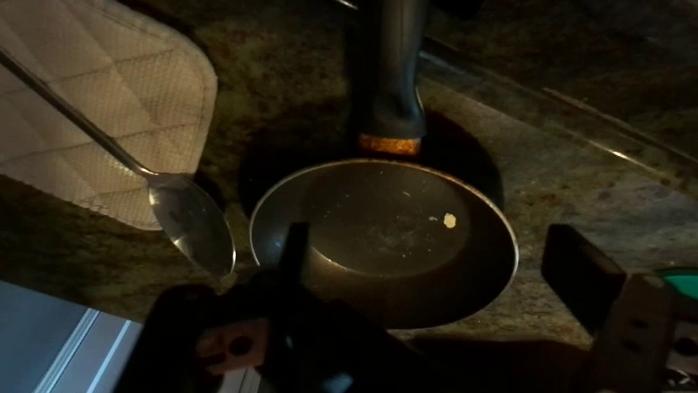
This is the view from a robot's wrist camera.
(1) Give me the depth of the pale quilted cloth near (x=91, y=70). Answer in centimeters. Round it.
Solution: 27
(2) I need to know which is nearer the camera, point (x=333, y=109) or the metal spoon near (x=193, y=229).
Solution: point (x=333, y=109)
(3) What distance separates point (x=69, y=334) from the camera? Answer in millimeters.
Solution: 1436
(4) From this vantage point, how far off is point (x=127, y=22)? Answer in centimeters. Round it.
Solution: 25
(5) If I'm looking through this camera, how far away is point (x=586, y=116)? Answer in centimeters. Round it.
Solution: 27
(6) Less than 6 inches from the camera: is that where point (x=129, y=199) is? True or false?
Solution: False
